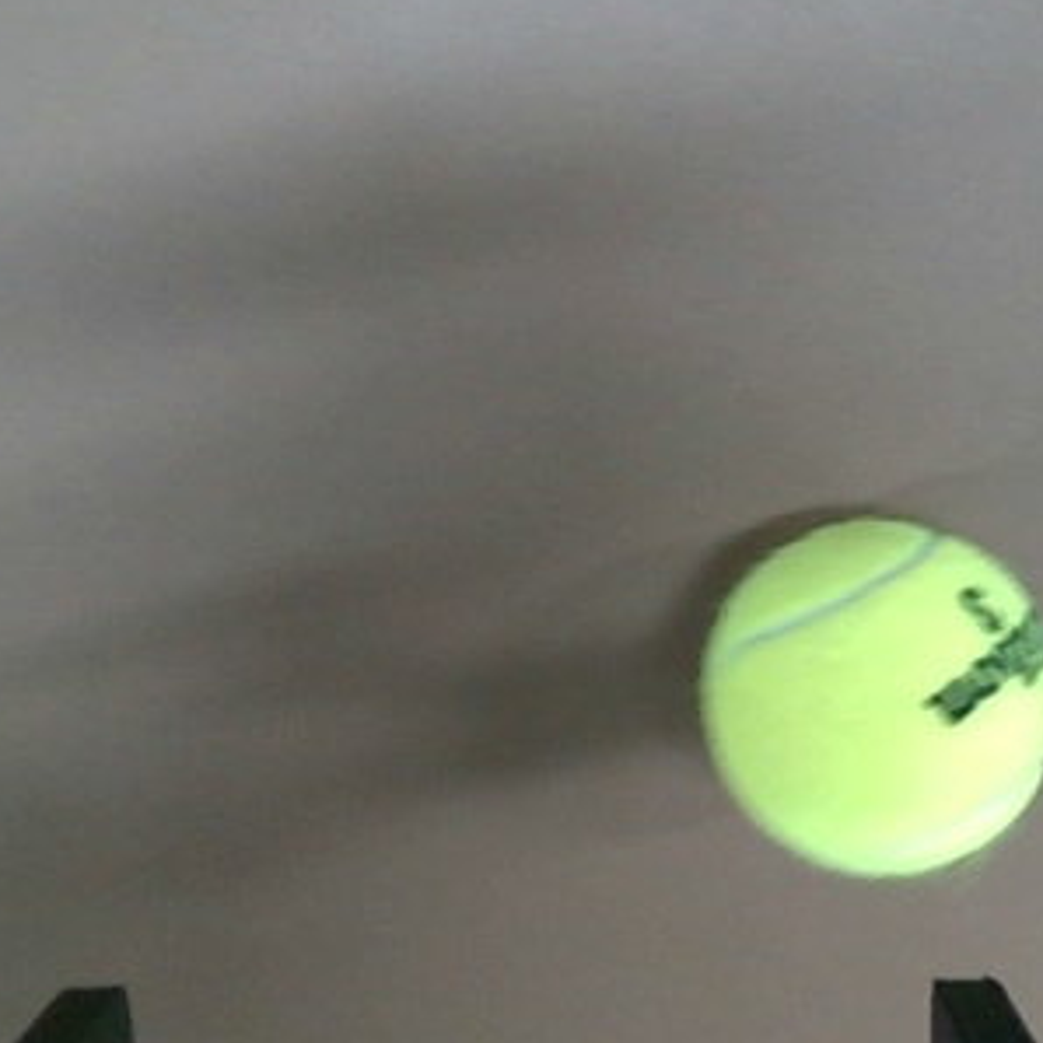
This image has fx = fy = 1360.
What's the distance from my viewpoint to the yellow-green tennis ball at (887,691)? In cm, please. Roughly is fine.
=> 25 cm.
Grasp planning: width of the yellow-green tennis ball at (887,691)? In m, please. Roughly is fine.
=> 0.07 m.
